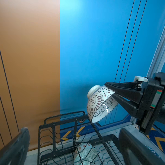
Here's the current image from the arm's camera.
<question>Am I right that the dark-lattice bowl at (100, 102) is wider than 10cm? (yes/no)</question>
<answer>No</answer>
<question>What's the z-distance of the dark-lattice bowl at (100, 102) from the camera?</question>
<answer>It's roughly 19.8cm from the lens.</answer>
